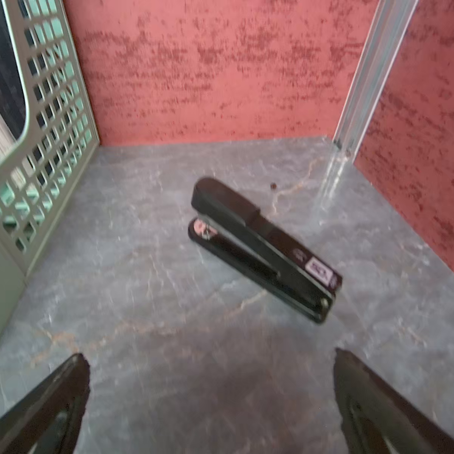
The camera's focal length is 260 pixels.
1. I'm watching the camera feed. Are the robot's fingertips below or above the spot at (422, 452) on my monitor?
In the frame, the robot's fingertips are above the spot at (422, 452).
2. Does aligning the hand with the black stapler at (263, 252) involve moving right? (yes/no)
Yes
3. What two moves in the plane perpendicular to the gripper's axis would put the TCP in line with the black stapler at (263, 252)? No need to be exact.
It's 5 centimeters to the right and 3 centimeters down in the gripper's frame.
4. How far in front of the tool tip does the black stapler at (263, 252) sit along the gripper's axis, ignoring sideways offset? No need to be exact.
Roughly 12 centimeters ahead of the tips.
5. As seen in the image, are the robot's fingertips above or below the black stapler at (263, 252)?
In the image, the robot's fingertips are below the black stapler at (263, 252).
